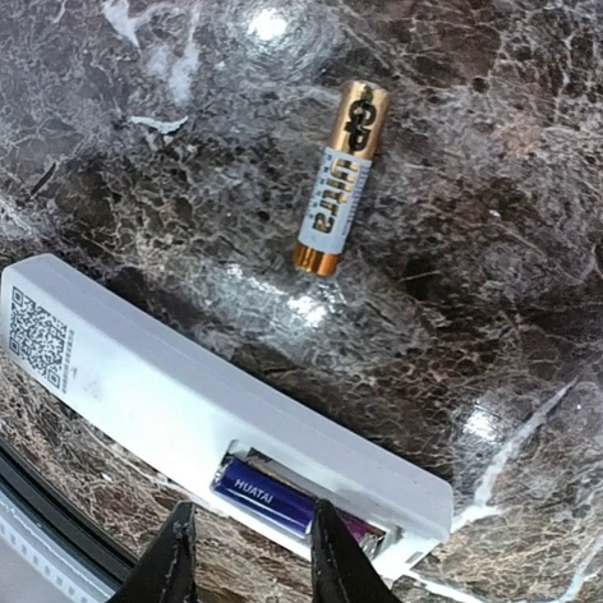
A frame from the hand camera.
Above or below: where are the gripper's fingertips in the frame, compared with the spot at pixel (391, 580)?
above

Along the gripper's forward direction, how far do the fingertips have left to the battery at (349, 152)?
0.026 m

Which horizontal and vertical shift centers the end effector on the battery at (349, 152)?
0.019 m right, 0.078 m up

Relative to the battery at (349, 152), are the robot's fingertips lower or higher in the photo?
lower

